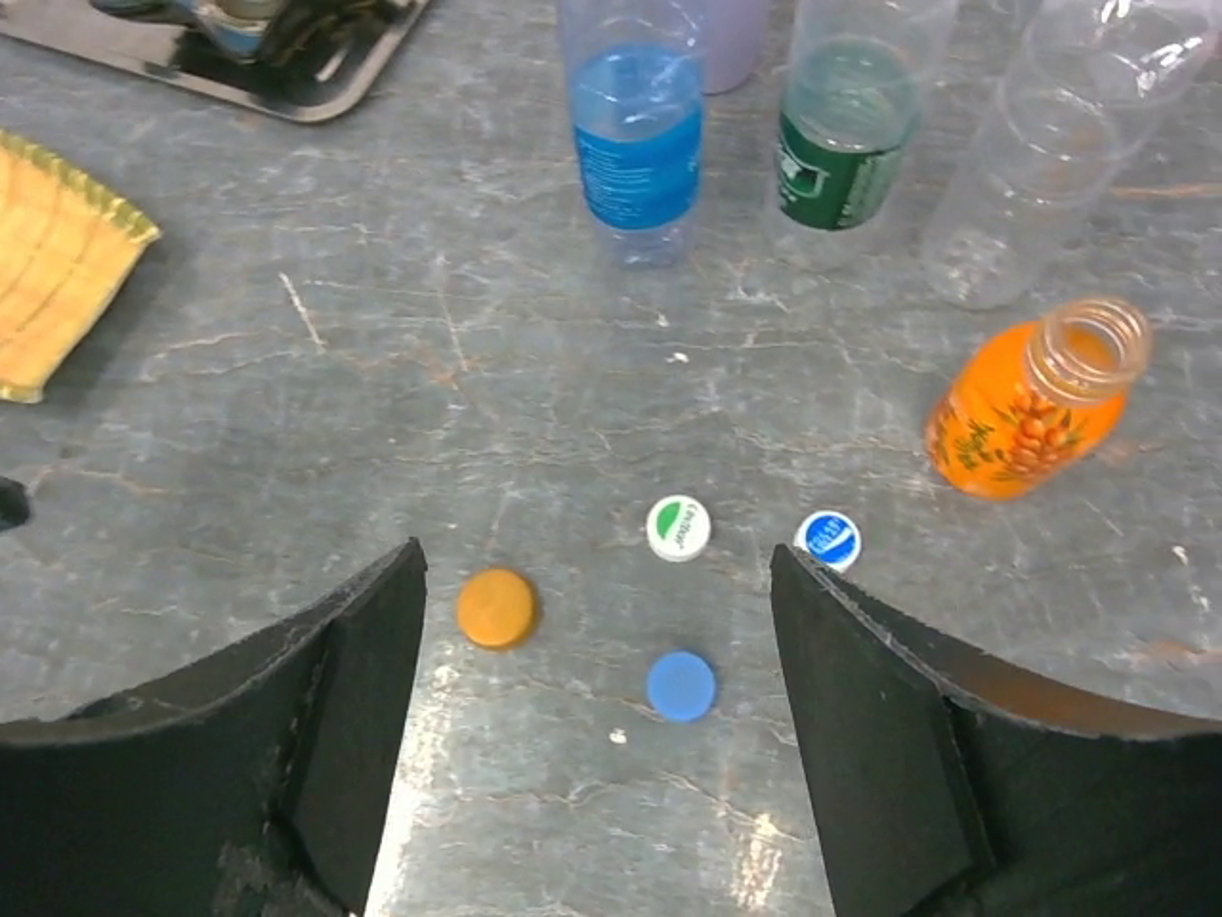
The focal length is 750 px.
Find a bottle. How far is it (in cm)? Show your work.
Pixel: (1037, 400)
Edges: (935, 464), (1148, 326)
Apparent size = √((1148 − 935)² + (464 − 326)²) = 254 px
Actual size ≈ 10.9 cm
Depth = focal length × actual size ÷ apparent size = 750 × 10.9 ÷ 254 = 32.2 cm
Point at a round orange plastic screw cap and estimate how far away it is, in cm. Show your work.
Pixel: (493, 610)
Edges: (496, 568), (496, 648)
Apparent size = 648 − 568 = 80 px
Actual size ≈ 3.9 cm
Depth = focal length × actual size ÷ apparent size = 750 × 3.9 ÷ 80 = 36.6 cm
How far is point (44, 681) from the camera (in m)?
0.383
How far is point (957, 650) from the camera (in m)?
0.092
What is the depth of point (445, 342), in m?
0.435
